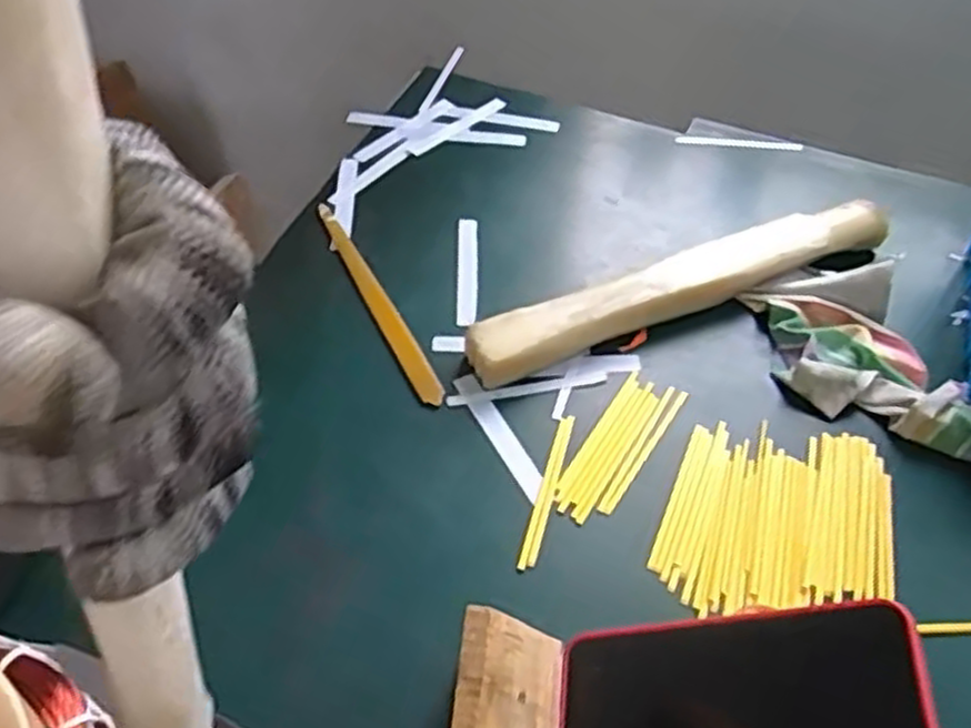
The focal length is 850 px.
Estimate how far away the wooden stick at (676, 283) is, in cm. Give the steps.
Edges: (467, 363), (879, 208)
True span ≈ 31.9 cm
Span in the image = √((879 - 467)² + (363 - 208)²) = 440 px
Depth = focal length · true span / span in the image = 850 · 31.9 / 440 = 61.6 cm
